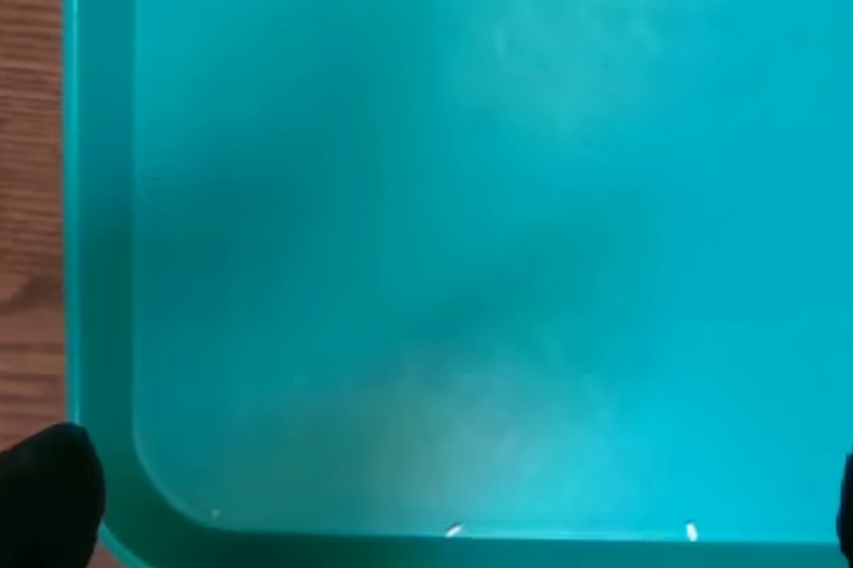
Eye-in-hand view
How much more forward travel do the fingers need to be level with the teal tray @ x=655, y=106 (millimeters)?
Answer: That'd be 155 millimeters.
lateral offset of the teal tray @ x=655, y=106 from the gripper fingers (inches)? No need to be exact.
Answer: Just about 2 inches right.
